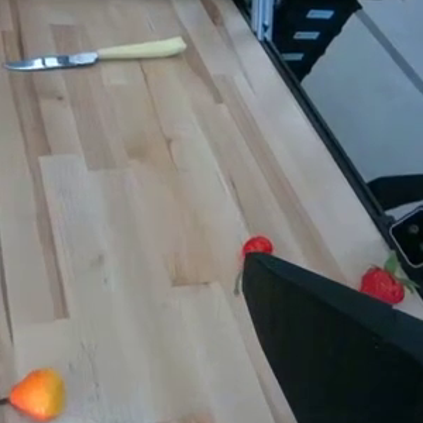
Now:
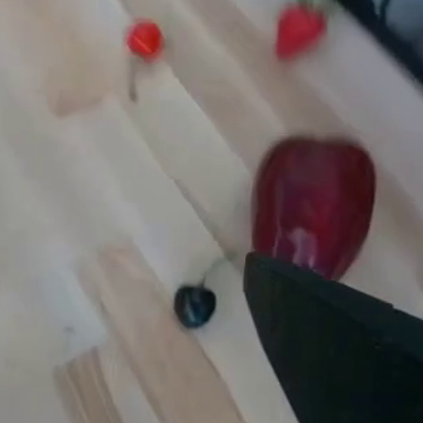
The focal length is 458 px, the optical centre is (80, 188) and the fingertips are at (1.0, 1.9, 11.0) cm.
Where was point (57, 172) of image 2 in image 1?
[161, 332]
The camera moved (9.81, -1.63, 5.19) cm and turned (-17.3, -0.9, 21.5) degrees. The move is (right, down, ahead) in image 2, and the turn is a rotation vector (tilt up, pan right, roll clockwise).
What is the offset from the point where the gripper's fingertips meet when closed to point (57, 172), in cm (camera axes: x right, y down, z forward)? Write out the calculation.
Same point in image 1: (161, 332)
Lens distortion: small
With the camera's turn undone = (161, 332) rotated by (17.3, 0.9, -21.5) degrees = (186, 153)
Parallax in x = 186 − 57 = 129 px
Pixels from centre = 186 − 80 = 106 px
Depth = (focal length × move right − pixels from centre × move ahead) / parallax = (458 × 9.81 − 106 × 5.19) / 129 = (4492.98 − 550.14) / 129 = 3942.84 / 129 = 30.6 cm
Right of the camera = (x − centre x) × depth / focal length = (57 − 80) × 30.6 / 458 = -1.5 cm
Down from the camera = (y − centre y) × depth / focal length = (172 − 188) × 30.6 / 458 = -1.1 cm
Offset = (right, down, depth) − fingertips = (-1.5, -1.1, 30.6) − (1.0, 1.9, 11.0) = (-2.5, -3.0, 19.6) cm
Would closing now pinch that exact spot? no
